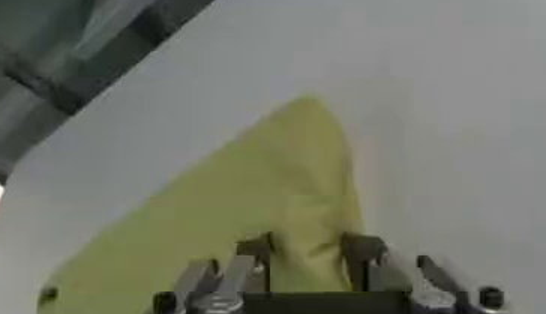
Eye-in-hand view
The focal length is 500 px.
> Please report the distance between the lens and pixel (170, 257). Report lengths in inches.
12.3
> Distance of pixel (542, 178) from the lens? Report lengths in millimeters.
189
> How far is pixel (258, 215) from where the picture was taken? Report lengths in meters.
0.277
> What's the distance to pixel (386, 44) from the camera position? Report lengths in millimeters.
298
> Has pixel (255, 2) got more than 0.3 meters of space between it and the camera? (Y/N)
Y.
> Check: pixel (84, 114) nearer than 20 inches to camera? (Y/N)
N.
